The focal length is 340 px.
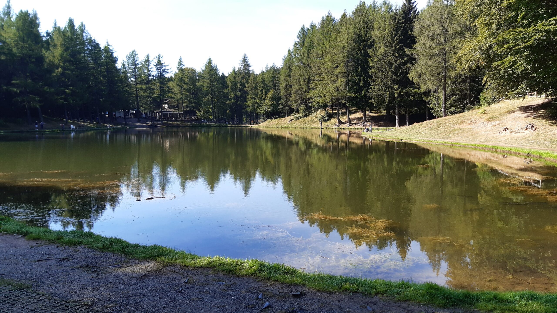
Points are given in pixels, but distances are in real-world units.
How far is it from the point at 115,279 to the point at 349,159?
1952 cm

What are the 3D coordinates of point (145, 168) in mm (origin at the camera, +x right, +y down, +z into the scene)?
(-7674, 722, 19453)

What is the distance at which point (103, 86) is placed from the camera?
70375 mm

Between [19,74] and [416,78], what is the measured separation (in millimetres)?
57120

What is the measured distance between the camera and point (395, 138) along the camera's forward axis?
37281mm

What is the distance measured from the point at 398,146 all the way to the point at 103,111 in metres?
62.5

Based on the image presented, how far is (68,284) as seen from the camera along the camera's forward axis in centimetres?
538

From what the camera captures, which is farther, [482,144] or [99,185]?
[482,144]

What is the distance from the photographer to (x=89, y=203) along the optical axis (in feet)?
39.4

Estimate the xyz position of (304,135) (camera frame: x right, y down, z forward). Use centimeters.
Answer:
(382, -308, 4997)

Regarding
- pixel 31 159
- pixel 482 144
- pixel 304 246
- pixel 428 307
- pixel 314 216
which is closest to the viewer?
pixel 428 307

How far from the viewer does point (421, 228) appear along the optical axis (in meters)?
9.66

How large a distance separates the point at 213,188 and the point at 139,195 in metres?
3.08

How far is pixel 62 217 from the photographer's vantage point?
10273mm

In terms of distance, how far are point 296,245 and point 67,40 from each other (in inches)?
2635

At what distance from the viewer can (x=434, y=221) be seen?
10219 mm

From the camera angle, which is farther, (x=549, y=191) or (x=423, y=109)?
(x=423, y=109)

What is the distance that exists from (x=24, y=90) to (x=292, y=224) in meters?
56.5

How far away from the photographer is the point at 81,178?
16.4 meters

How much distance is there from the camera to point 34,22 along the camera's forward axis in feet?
176

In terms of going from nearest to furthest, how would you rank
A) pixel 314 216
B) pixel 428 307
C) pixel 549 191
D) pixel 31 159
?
pixel 428 307
pixel 314 216
pixel 549 191
pixel 31 159

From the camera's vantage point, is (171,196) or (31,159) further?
(31,159)

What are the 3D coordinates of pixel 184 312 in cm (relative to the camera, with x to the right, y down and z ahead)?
(-128, 212, 459)
